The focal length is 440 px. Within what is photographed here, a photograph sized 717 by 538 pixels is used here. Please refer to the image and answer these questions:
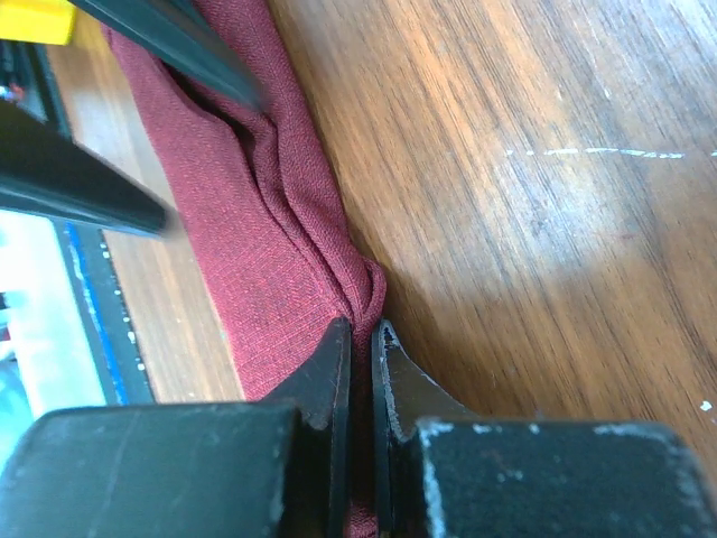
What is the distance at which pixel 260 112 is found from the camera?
0.157 meters

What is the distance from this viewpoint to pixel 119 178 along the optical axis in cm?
12.9

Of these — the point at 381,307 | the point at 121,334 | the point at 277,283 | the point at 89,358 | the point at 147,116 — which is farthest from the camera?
the point at 89,358

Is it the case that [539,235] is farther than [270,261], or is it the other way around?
[270,261]

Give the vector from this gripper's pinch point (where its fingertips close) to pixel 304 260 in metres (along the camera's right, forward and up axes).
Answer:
(-0.020, 0.001, 0.023)

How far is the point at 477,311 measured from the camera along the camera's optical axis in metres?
0.127

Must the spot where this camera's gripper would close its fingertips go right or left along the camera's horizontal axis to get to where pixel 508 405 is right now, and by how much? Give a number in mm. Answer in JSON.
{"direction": "right", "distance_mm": 42}

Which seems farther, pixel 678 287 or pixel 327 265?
pixel 327 265

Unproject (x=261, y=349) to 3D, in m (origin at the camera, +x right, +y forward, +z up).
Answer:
(-0.040, 0.168, -0.028)

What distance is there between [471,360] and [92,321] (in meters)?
0.378

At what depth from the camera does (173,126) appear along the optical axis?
7.01 inches

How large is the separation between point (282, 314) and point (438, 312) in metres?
0.058

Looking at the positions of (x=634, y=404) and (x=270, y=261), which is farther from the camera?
(x=270, y=261)

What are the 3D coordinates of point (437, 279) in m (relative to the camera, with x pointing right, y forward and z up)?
(0.021, 0.134, -0.001)

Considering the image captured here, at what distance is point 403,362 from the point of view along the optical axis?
103 mm

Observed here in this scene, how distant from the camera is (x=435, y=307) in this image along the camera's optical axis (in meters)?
0.137

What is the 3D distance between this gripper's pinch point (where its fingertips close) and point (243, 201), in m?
0.065

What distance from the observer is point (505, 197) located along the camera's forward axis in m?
0.115

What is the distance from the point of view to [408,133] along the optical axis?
13.2cm

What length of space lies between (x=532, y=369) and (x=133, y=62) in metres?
0.193

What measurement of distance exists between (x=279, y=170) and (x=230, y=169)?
0.069 feet

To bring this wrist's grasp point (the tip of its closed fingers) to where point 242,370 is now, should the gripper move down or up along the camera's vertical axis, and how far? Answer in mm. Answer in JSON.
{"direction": "down", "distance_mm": 20}

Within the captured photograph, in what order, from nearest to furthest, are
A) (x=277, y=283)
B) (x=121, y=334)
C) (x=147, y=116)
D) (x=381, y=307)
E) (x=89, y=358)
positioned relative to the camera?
(x=381, y=307) → (x=277, y=283) → (x=147, y=116) → (x=121, y=334) → (x=89, y=358)

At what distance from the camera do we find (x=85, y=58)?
0.301 m

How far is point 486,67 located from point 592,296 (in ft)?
0.206

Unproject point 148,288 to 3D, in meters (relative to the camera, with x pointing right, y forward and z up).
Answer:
(-0.149, 0.298, -0.009)

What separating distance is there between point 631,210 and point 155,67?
0.176 metres
